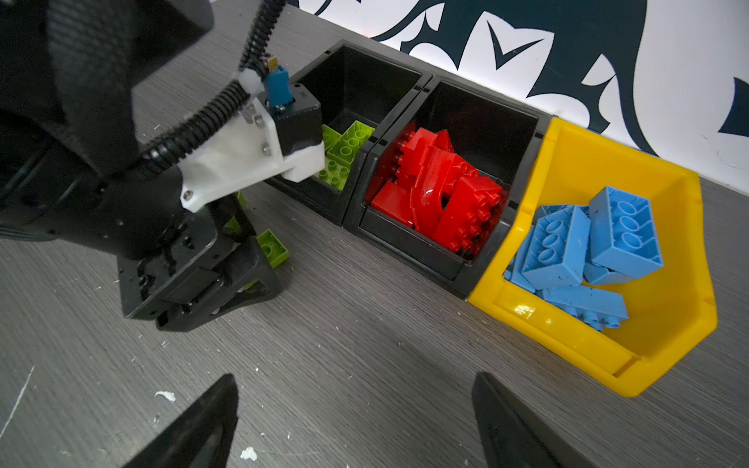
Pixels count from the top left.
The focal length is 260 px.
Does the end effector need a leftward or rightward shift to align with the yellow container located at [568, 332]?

Right.

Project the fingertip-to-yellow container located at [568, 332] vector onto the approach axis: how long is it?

73 millimetres.

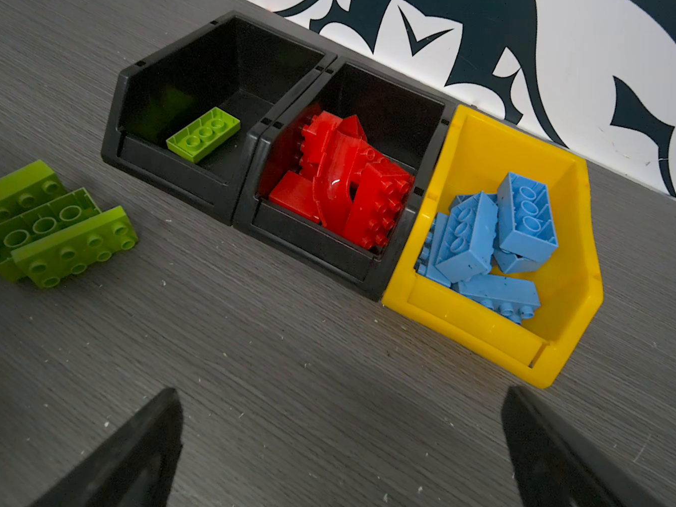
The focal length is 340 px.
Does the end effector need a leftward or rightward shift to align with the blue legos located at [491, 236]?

Right.

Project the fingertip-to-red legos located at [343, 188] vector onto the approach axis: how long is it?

174 millimetres.

